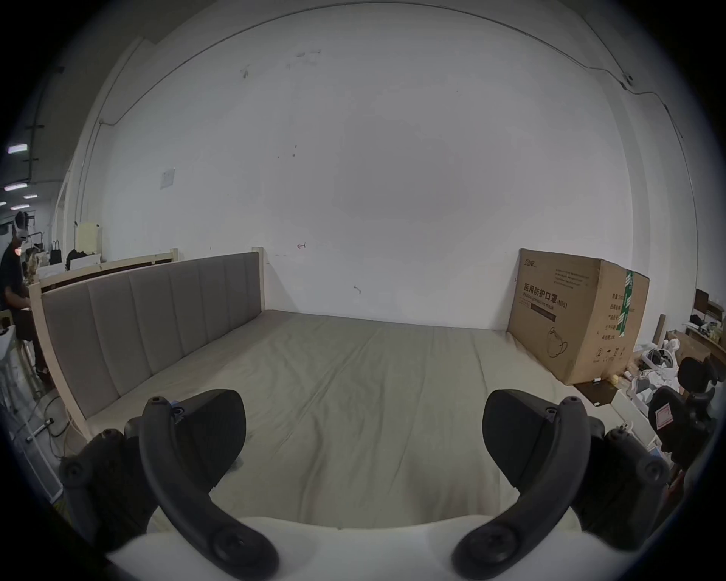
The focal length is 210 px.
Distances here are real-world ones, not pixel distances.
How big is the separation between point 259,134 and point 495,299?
5.806ft

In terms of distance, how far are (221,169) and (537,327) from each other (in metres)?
2.081

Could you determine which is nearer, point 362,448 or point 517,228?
point 362,448

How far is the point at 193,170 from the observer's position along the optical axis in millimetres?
1105

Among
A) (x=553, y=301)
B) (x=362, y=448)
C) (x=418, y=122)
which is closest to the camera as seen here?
(x=362, y=448)

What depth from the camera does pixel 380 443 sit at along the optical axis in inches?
15.94

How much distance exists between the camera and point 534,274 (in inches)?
34.77

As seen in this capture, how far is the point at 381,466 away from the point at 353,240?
1.009 metres

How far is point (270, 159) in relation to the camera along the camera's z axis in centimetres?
106.1

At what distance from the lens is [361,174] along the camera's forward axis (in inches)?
41.04

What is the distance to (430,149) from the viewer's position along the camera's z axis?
967 mm

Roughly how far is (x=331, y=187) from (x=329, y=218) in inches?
6.79

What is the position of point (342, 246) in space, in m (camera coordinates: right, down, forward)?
(-0.116, -0.246, 1.142)

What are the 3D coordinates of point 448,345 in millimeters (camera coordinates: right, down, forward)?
(386, 248, 912)

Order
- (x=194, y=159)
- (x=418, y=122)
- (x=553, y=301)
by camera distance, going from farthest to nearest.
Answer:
1. (x=194, y=159)
2. (x=418, y=122)
3. (x=553, y=301)

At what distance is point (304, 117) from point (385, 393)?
1467 millimetres

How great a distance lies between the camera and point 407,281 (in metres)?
1.143

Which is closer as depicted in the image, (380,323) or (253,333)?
(253,333)

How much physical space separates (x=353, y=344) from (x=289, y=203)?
2.790 feet

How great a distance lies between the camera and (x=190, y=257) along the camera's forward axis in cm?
125.3

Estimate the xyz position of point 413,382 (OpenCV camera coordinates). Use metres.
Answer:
(0.160, 0.293, 0.642)

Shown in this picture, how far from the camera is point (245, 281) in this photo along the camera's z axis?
1034 mm
